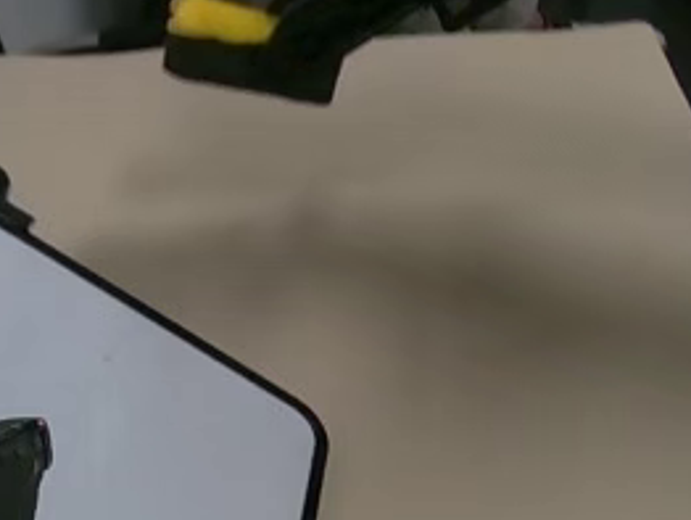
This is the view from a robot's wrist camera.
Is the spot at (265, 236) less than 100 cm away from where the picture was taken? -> yes
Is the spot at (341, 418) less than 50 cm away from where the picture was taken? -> yes
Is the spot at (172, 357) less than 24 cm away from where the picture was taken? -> no
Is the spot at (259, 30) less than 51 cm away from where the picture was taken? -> yes
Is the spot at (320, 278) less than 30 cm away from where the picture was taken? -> no
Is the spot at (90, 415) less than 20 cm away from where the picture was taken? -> no
